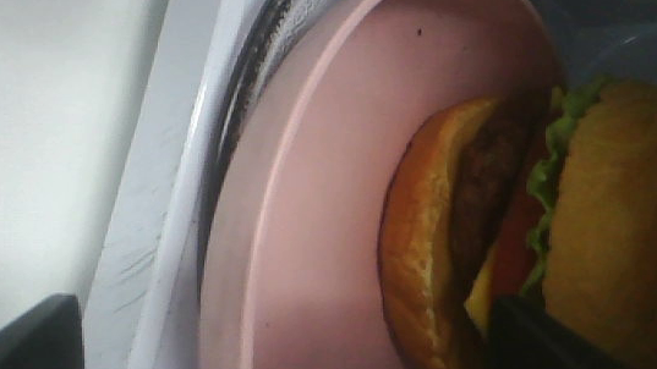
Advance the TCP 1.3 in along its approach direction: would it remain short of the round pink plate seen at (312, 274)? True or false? true
